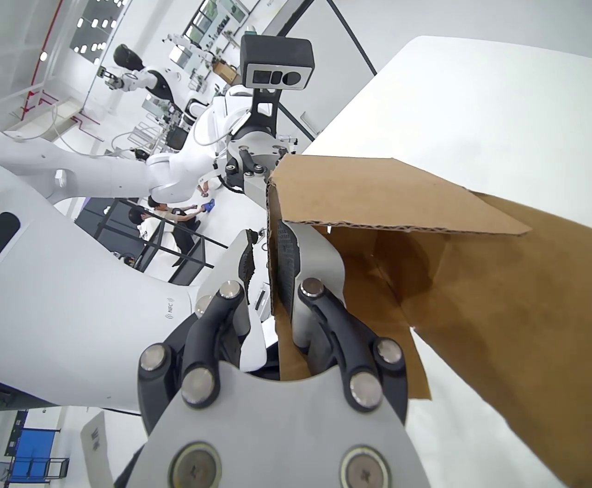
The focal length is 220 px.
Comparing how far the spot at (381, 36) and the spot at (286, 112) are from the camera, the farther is the spot at (381, 36).
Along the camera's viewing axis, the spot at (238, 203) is 105.2 inches out.
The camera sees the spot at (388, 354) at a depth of 2.6 inches.
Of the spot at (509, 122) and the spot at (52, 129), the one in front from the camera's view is the spot at (509, 122).
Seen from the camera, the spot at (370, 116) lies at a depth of 23.8 inches.
